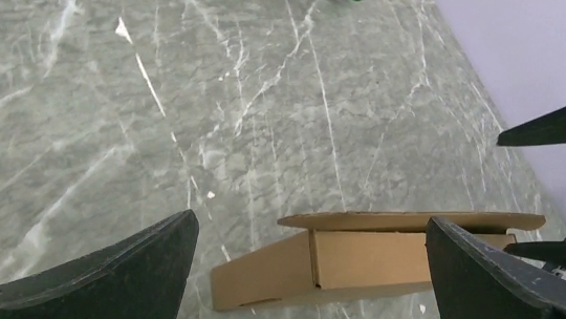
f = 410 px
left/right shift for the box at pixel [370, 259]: 3.0 cm right
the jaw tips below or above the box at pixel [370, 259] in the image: above
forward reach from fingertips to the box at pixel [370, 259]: 2.7 cm
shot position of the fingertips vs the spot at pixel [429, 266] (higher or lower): higher
